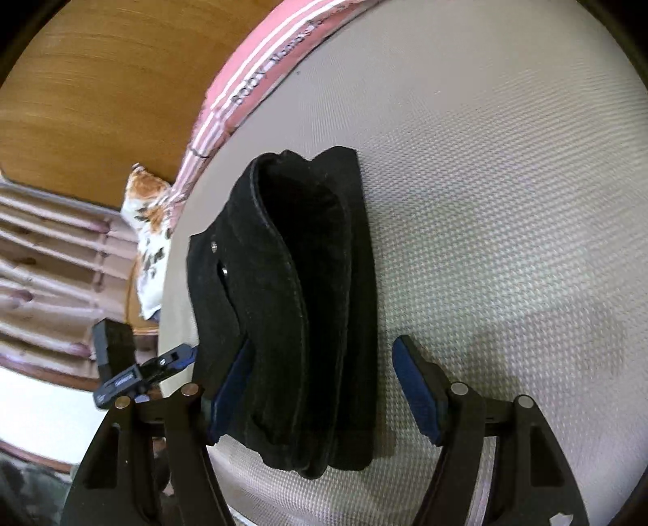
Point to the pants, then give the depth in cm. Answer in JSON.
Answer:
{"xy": [300, 308], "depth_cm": 10.1}

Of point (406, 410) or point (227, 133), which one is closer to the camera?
point (406, 410)

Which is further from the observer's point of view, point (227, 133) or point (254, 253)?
point (227, 133)

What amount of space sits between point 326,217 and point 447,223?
0.060 m

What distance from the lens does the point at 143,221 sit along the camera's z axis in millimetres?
875

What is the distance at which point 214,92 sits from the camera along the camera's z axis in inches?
14.02

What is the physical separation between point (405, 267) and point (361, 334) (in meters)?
0.041

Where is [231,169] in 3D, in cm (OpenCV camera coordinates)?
(-15.9, -18.1, 38.2)

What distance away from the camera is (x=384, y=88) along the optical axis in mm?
156

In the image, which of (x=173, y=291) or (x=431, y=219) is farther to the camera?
(x=173, y=291)

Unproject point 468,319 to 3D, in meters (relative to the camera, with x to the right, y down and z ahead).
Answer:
(0.063, 0.019, 0.094)

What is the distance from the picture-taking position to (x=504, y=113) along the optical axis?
0.086m

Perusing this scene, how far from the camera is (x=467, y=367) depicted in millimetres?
89

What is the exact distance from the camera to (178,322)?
46.0cm

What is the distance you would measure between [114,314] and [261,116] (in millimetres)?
1193

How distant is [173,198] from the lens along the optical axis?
653mm

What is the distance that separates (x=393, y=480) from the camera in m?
0.091

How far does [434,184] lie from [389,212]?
0.031 meters

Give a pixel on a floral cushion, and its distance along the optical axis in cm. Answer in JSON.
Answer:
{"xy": [150, 227], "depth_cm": 87.7}
